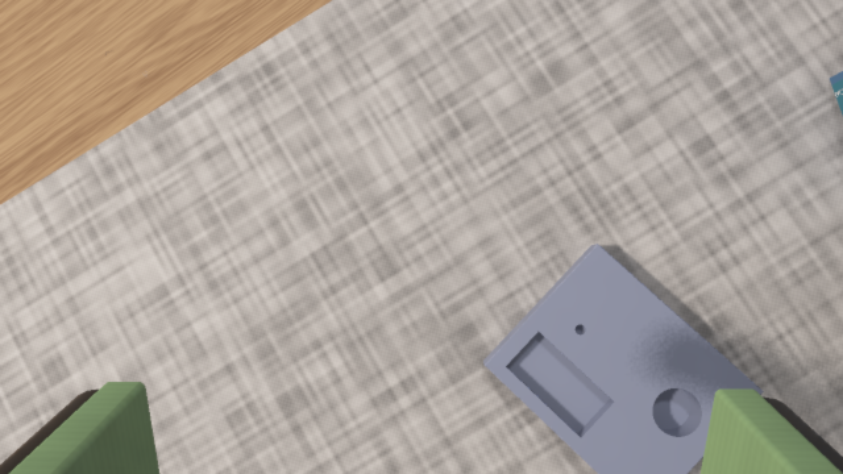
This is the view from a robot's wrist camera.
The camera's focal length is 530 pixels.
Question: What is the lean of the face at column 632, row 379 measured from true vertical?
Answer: 90°

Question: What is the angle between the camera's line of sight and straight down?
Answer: 7°

